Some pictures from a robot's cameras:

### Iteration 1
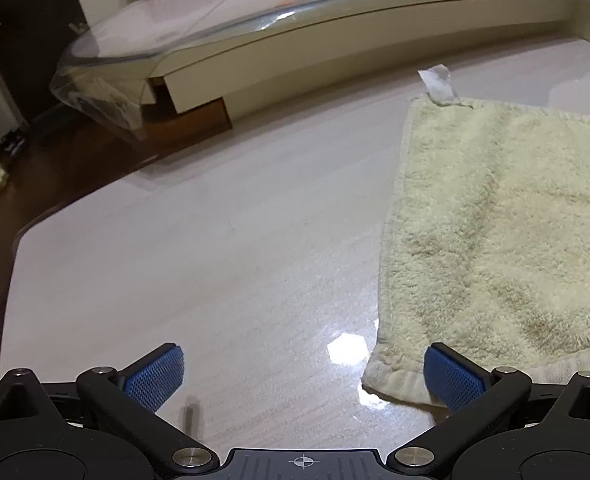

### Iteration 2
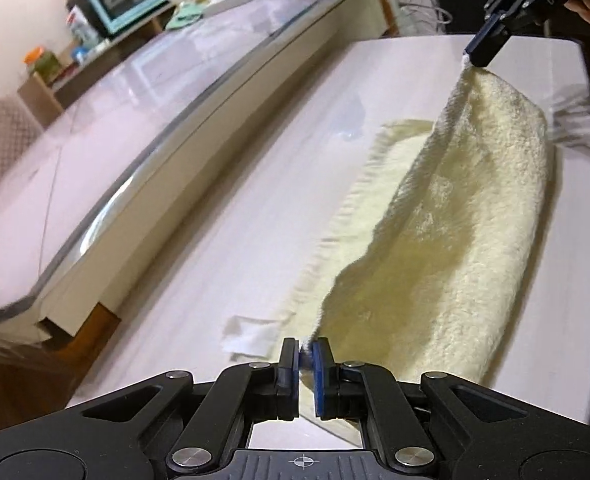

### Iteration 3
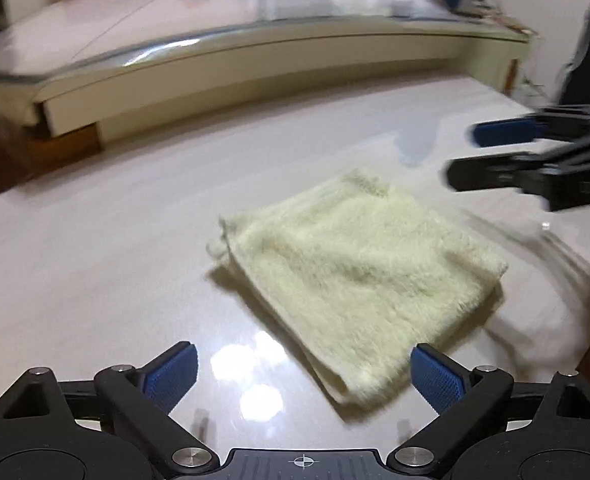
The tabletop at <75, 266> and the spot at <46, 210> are 8.6cm apart.
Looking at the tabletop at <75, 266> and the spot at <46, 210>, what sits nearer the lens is the tabletop at <75, 266>.
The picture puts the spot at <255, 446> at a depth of 16.3cm.
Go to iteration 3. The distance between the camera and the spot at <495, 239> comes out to 27.6cm.
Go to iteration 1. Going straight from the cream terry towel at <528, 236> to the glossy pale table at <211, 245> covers 19.9cm.
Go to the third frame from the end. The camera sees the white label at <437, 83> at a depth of 32.9cm.
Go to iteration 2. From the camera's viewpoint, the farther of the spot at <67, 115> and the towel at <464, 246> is the spot at <67, 115>.
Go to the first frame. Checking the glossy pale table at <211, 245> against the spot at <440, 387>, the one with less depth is the spot at <440, 387>.
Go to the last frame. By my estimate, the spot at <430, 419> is 17.4cm from the camera.
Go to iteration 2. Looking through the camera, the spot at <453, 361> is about 19.2cm away.
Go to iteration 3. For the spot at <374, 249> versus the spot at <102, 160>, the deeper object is the spot at <102, 160>.
